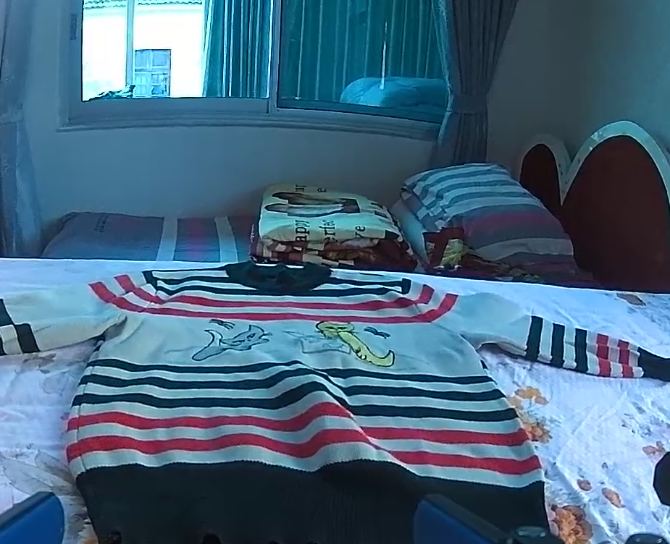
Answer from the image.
Q1. Where in the image do you see a folded blanket, and how far from the camera (in meters)?
A1. column 329, row 226, 1.70 m

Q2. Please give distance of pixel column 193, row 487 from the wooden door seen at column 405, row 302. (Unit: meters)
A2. No wooden door in view, so I can't say.

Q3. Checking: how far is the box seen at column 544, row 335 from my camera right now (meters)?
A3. I'd need a view that shows the box, and this one doesn't.

Q4. Can you measure pixel column 501, row 10 to the red headboard seen at column 618, row 190 (meters)?
A4. roughly 0.97 m

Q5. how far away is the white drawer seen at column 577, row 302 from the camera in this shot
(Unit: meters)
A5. I can't answer that: there isn't a white drawer in the photo.

